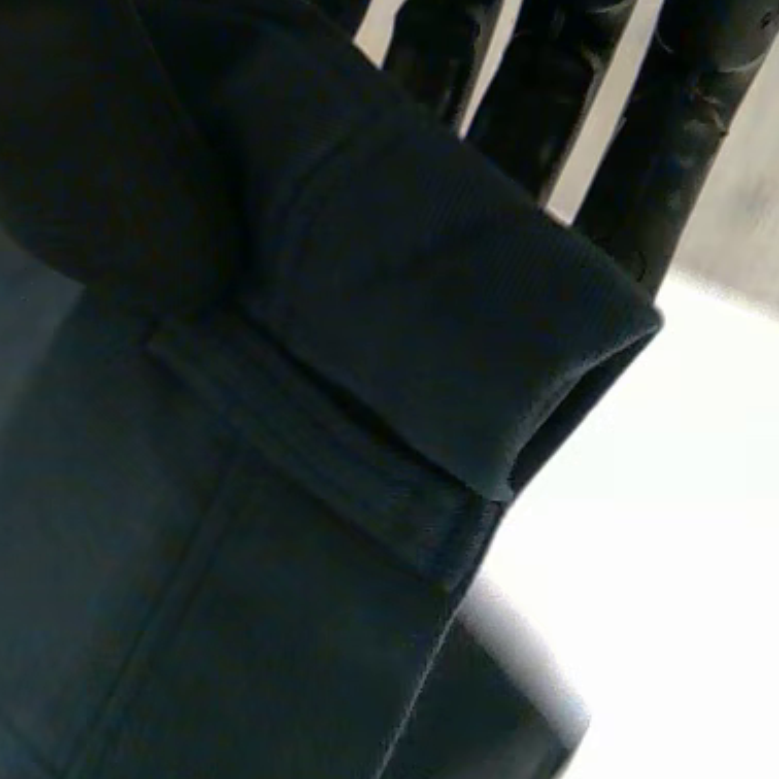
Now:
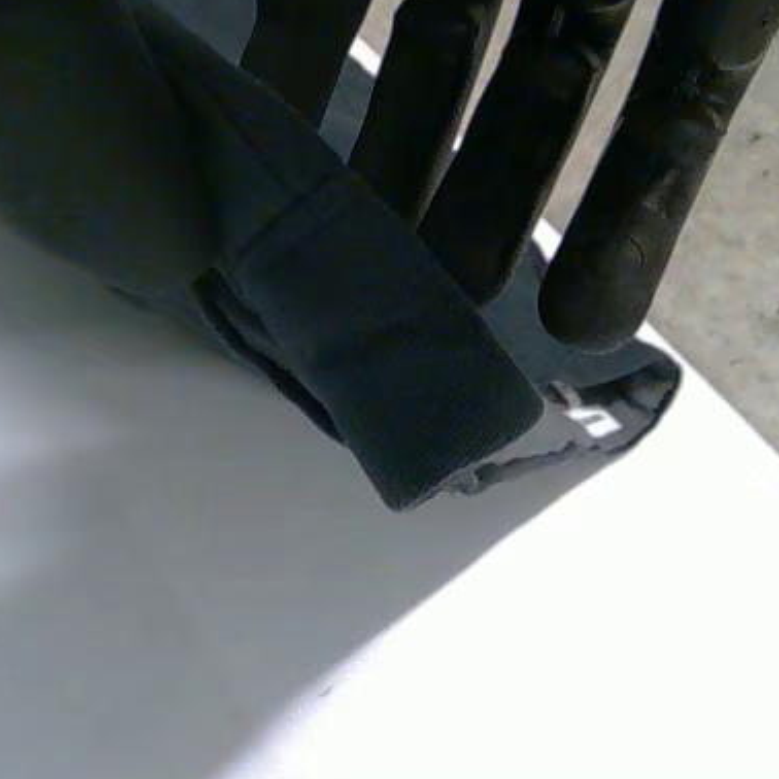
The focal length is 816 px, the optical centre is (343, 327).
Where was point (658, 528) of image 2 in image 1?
[691, 491]
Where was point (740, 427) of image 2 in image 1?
[749, 320]
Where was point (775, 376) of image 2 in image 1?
[765, 253]
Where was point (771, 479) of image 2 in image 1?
out of view
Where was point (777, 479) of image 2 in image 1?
out of view
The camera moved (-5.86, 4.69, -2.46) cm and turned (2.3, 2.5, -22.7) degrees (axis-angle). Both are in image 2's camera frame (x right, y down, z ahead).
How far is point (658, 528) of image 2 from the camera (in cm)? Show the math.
Match in image 1: (691, 491)
Lens distortion: small
Corrected for the turn = (691, 491) rotated by (-2.3, -2.5, 22.7) degrees = (559, 637)
Disparity in y = 637 − 528 = 109 px
Pixels from centre = 637 − 327 = 310 px
Depth = (focal length × move down − pixels from centre × move ahead) ÷ disparity = (816 × 4.69 − 310 × (-2.46)) ÷ 109 = (3827.04 − (-762.6)) ÷ 109 = 4589.64 ÷ 109 = 42.1 cm
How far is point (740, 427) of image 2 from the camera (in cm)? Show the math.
Match in image 1: (749, 320)
Lens distortion: small
Corrected for the turn = (749, 320) rotated by (-2.3, -2.5, 22.7) degrees = (674, 500)
Disparity in y = 500 − 427 = 73 px
Pixels from centre = 500 − 327 = 173 px
Depth = (focal length × move down − pixels from centre × move ahead) ÷ disparity = (816 × 4.69 − 173 × (-2.46)) ÷ 73 = (3827.04 − (-425.58)) ÷ 73 = 4252.62 ÷ 73 = 58.3 cm
